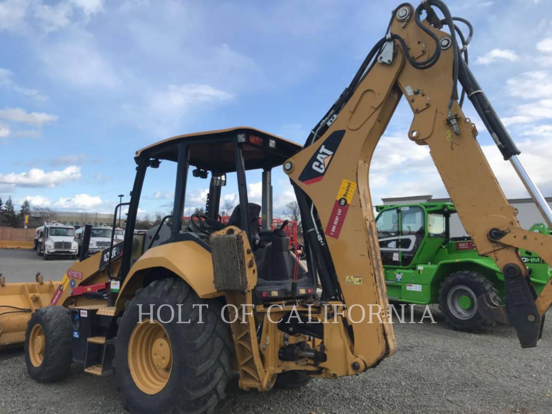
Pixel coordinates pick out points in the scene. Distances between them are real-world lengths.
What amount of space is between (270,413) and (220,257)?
64.1 inches

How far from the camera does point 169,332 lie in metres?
3.52

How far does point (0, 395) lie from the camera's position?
173 inches

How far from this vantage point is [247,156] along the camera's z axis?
4.53 meters

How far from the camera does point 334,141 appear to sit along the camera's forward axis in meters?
3.64

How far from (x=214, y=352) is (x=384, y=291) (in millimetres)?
1437

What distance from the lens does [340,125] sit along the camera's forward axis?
362cm

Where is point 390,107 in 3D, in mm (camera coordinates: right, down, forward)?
(926, -811, 3510)

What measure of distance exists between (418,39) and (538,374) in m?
4.32

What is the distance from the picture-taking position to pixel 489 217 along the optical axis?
9.71 ft

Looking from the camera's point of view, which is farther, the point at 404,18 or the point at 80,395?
the point at 80,395

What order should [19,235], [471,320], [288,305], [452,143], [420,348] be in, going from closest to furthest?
[452,143], [288,305], [420,348], [471,320], [19,235]

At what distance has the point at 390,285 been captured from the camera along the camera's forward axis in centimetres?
912

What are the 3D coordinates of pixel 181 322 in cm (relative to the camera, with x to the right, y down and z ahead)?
(-76, 93, 347)

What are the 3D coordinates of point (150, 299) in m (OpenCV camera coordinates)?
(-1.08, 0.79, 3.70)

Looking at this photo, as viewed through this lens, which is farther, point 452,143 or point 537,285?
point 537,285

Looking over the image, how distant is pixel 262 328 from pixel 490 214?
1923mm

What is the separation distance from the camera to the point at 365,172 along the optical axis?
11.8 ft

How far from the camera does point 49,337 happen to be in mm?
4734

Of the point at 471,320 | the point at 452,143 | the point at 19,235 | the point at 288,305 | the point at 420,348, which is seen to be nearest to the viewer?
the point at 452,143

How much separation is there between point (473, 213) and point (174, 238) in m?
2.53

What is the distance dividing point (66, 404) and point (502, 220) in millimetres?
4158

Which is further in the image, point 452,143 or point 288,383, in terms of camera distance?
point 288,383
